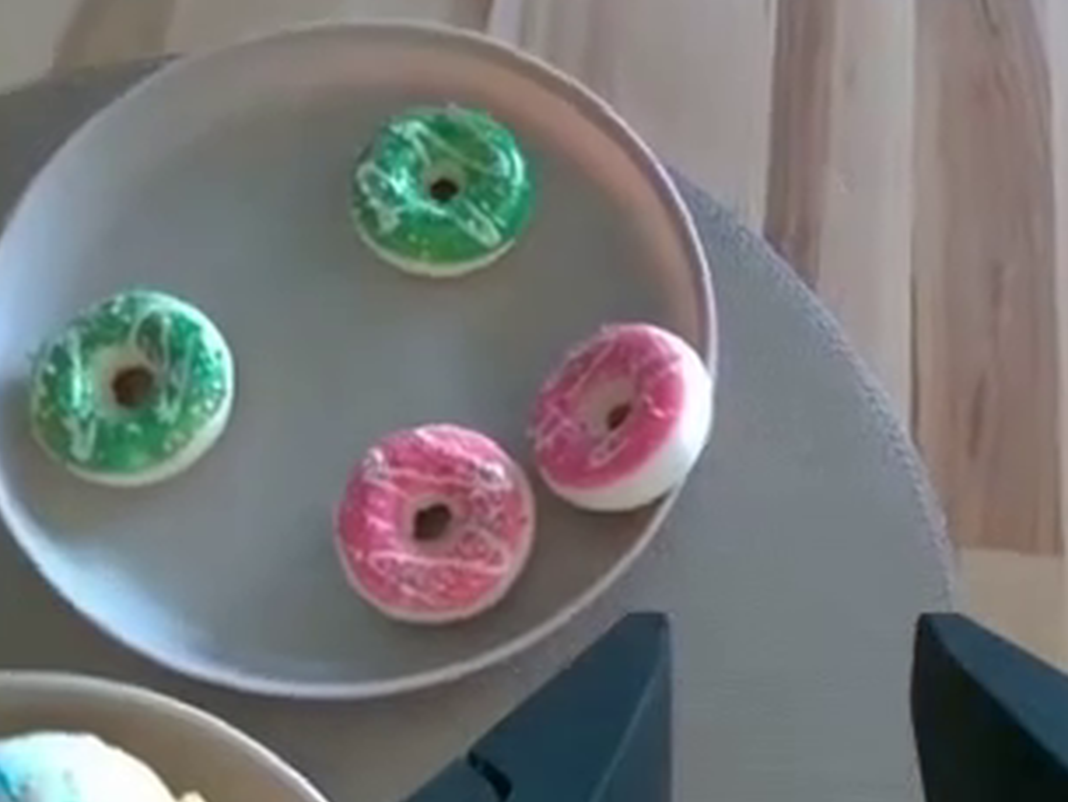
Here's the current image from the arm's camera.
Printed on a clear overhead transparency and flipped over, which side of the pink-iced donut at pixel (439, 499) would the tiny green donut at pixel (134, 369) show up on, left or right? right
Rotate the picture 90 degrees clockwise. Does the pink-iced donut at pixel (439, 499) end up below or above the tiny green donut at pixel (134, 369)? below
